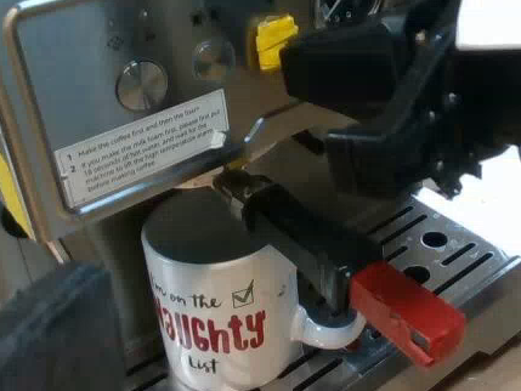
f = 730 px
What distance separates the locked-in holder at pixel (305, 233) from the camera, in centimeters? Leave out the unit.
31.6
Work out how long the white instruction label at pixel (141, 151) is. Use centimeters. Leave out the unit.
7.0
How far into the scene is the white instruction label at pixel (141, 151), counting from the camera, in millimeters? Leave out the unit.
283
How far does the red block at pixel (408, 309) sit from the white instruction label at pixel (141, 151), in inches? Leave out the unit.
4.7
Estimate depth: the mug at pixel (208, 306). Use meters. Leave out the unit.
0.389
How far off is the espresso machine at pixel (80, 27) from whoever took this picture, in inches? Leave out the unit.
9.8
